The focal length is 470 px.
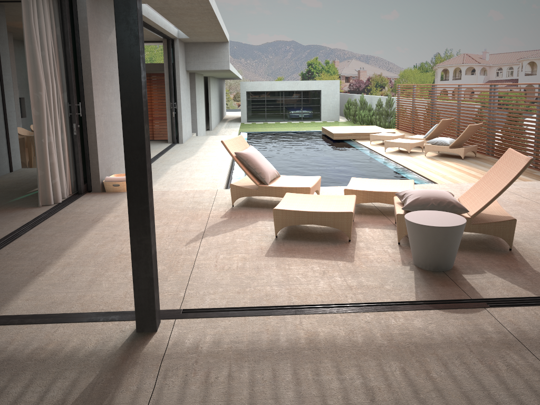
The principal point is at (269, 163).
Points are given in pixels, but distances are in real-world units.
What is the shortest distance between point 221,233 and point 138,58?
2.54 metres

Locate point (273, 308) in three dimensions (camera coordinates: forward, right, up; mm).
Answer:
(3079, 23, -960)

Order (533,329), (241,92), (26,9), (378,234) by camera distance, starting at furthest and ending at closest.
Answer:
(241,92) → (26,9) → (378,234) → (533,329)

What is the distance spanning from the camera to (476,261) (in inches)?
153

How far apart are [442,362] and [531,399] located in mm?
424

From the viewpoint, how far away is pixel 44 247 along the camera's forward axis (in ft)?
14.5

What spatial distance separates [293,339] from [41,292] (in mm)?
1955

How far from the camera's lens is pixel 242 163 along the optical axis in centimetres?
576

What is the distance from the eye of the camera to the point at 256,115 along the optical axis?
32097 millimetres

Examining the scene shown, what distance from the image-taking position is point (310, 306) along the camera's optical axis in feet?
10.1

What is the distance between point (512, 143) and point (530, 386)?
9.12 meters

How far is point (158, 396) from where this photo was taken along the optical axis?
87.6 inches

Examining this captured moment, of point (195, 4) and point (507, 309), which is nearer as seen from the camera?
point (507, 309)

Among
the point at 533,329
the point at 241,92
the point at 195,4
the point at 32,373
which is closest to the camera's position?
the point at 32,373

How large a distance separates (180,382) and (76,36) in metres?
5.39

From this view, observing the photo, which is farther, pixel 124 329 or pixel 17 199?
pixel 17 199

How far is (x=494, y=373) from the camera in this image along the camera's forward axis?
2358 mm

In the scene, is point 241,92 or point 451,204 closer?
point 451,204

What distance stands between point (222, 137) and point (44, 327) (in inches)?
536

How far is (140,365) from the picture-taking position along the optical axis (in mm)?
2478

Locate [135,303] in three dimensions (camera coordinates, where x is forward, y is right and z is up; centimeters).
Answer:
(278, -80, -84)

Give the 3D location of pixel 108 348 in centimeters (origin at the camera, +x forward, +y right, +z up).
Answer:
(264, -91, -105)

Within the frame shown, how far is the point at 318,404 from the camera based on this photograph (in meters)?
2.15
